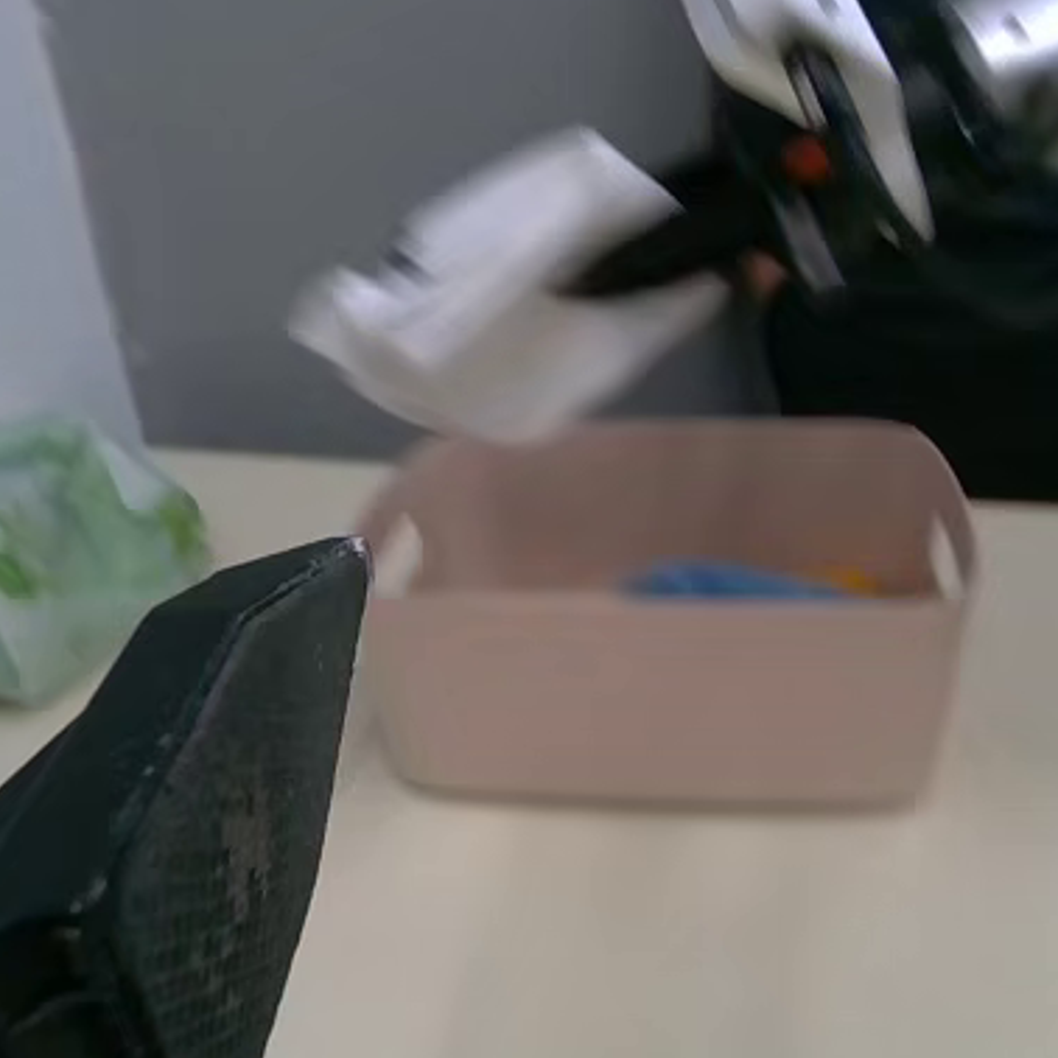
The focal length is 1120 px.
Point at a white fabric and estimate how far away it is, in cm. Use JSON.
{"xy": [457, 337], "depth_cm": 32.5}
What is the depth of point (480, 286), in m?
0.322
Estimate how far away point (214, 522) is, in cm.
69.3
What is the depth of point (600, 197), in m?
0.321
